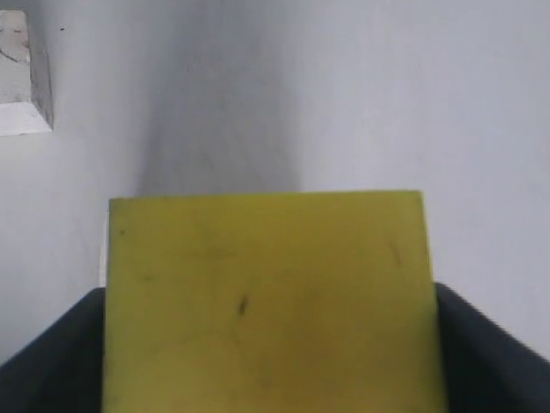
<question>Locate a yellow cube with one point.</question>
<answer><269, 318></answer>
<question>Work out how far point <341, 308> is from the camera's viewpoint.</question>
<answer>98 millimetres</answer>
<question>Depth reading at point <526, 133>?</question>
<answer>298 millimetres</answer>
